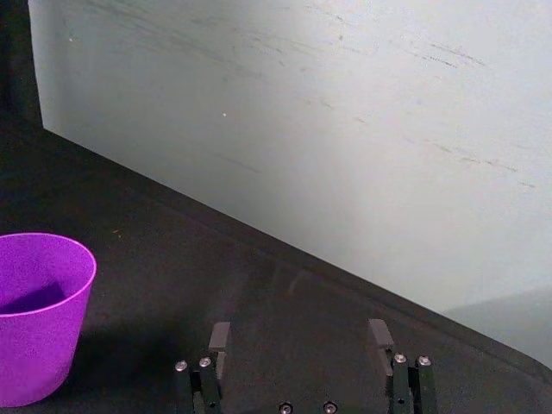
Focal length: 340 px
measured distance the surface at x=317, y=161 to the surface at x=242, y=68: 9.3 in.
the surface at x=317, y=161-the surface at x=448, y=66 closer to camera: The surface at x=448, y=66.
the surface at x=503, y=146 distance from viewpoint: 22.6 in.
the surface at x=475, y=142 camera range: 23.1 in.
